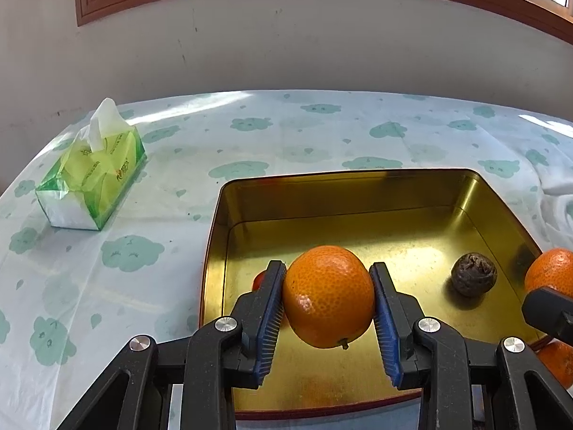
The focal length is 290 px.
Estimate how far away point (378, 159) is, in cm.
35.8
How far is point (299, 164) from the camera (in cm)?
34.2
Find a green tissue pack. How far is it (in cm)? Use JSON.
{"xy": [78, 194], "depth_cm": 20.9}
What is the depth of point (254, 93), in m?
0.517
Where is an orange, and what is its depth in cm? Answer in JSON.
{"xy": [328, 292], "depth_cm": 9.5}
